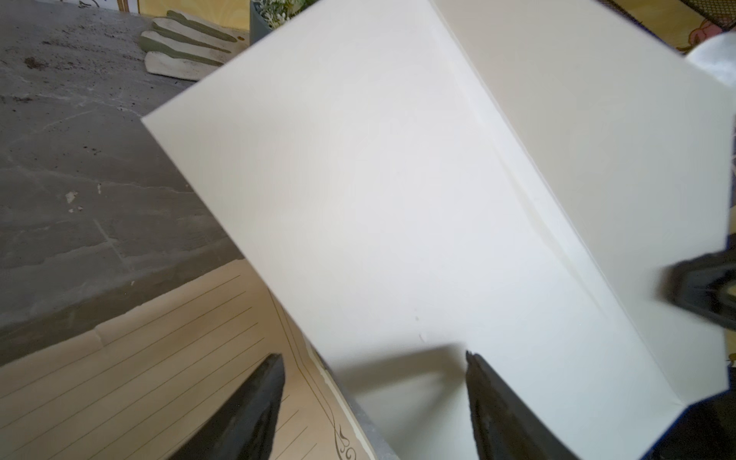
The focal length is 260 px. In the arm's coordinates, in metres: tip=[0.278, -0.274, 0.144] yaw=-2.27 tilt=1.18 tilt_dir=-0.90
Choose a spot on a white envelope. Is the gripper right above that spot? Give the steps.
White envelope: pixel (398, 179)
Going straight down, the gripper lands at: (370, 367)
Error right in the image ≈ -0.010 m (measured parallel to the ground, though from here the point appears right of the landing spot)
Error up in the image ≈ 0.048 m
Image right, in the arm's axes = (cos(yaw), sin(yaw)) = (cos(-2.27), sin(-2.27)) = (-0.644, -0.765)
Image up, in the arm's axes = (-sin(yaw), cos(yaw)) = (0.765, -0.644)
Move = error right × image right + error up × image up = -0.010 × (-0.644, -0.765) + 0.048 × (0.765, -0.644) = (0.043, -0.023) m
Target = tip + move = (0.278, -0.274) + (0.043, -0.023) = (0.321, -0.297) m
Length of the move = √(0.043² + (-0.023)²) = 0.049 m
Lined up (within 0.02 m)? 0.049 ≥ 0.02, so no
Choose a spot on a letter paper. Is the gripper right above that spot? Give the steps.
Letter paper: pixel (159, 358)
Going straight down, the gripper lands at: (370, 367)
Error right in the image ≈ -0.086 m
Error up in the image ≈ 0.015 m
Image right, in the arm's axes = (cos(yaw), sin(yaw)) = (cos(-2.27), sin(-2.27)) = (-0.644, -0.765)
Image up, in the arm's axes = (-sin(yaw), cos(yaw)) = (0.765, -0.644)
Move = error right × image right + error up × image up = -0.086 × (-0.644, -0.765) + 0.015 × (0.765, -0.644) = (0.067, 0.056) m
Target = tip + move = (0.278, -0.274) + (0.067, 0.056) = (0.345, -0.218) m
Length of the move = √(0.067² + 0.056²) = 0.087 m
Lined up (within 0.02 m)? 0.087 ≥ 0.02, so no
